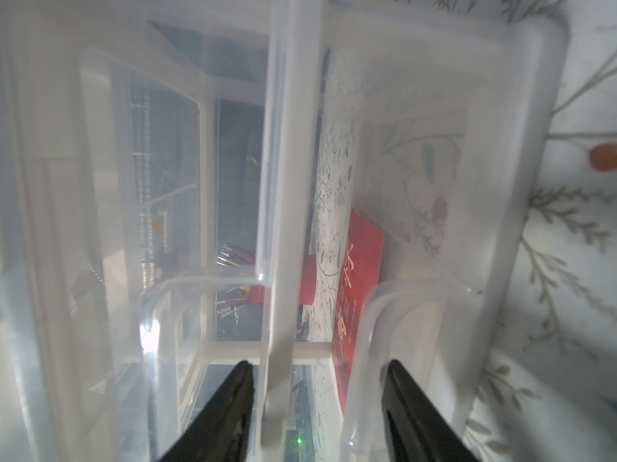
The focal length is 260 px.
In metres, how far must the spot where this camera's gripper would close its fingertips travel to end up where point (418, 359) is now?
0.052

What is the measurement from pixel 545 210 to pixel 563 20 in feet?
0.154

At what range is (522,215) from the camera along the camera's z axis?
7.4 centimetres

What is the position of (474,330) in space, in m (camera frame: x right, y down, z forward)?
(0.057, 0.032, 0.086)

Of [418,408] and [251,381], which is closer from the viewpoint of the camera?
[418,408]

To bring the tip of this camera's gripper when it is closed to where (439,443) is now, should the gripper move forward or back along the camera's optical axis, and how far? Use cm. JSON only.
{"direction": "back", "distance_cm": 3.7}

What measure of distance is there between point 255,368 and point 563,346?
0.647ft

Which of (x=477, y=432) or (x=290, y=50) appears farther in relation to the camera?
(x=477, y=432)

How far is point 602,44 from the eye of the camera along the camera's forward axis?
5.6 cm

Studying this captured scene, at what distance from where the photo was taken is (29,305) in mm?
85

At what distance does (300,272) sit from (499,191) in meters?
0.067

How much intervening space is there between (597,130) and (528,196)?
2.0 cm

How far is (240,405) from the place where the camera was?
0.079 m

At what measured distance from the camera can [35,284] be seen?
0.085 m

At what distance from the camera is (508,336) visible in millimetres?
77

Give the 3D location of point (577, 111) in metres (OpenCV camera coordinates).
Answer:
(0.067, -0.028, 0.061)

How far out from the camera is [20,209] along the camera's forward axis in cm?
7.8

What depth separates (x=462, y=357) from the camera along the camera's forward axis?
0.299 ft

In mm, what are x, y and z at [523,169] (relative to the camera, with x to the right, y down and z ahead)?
(63, -17, 72)

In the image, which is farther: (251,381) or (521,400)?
(251,381)

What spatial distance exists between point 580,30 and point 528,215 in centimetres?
4.4

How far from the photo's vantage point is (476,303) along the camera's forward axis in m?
0.086

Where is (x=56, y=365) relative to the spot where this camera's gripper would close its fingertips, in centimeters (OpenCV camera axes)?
(-9.4, -0.5, 0.2)

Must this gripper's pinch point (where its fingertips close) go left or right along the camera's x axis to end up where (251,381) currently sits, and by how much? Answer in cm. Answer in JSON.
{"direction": "left", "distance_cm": 2.5}

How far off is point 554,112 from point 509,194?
0.022 m
